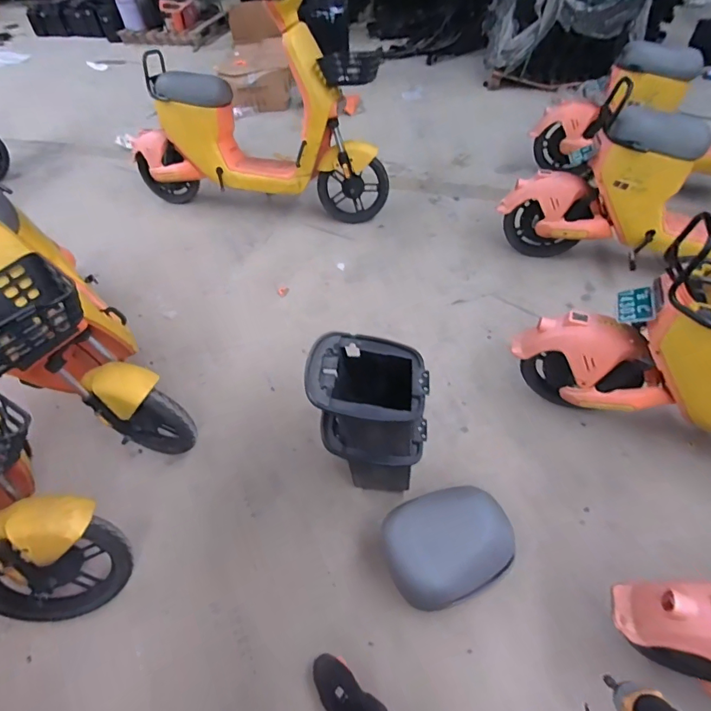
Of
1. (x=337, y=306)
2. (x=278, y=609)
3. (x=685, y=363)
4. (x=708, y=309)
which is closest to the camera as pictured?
(x=708, y=309)

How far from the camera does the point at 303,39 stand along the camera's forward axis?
1.931m

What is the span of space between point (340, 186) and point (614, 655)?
2309mm

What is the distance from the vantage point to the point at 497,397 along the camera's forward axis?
1714 mm

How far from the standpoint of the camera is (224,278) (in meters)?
2.244

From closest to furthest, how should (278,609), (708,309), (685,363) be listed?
(708,309) < (685,363) < (278,609)

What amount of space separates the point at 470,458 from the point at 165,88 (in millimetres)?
2296

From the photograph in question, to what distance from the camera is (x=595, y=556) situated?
1.349 meters

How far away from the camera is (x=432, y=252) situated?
2370 mm

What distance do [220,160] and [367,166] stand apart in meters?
0.827

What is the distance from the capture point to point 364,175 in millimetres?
2403

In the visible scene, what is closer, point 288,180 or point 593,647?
point 593,647

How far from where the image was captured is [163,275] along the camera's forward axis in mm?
2297

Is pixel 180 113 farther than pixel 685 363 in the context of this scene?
Yes

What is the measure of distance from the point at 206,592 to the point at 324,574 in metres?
0.376

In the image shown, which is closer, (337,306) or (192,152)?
(337,306)

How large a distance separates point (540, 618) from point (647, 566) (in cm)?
39.8

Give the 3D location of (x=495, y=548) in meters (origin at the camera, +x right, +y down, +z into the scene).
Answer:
(0.404, 0.556, 1.291)

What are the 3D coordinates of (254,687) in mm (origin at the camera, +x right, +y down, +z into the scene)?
(-280, 910, 1230)

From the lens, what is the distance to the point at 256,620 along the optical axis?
52.44 inches

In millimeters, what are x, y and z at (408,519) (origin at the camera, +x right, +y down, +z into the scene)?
(159, 491, 1329)

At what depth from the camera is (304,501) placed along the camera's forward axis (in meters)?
1.497

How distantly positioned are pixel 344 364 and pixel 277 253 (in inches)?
50.34
